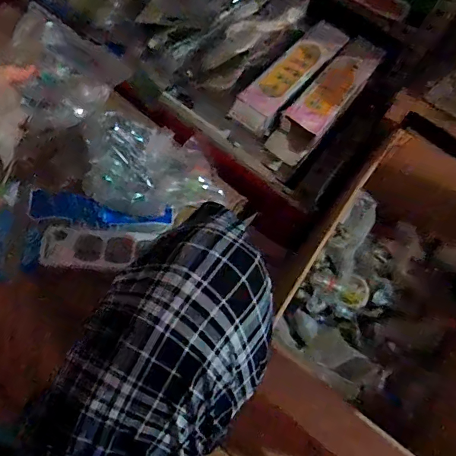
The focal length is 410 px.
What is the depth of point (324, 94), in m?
0.611
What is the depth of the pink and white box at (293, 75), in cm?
63.9
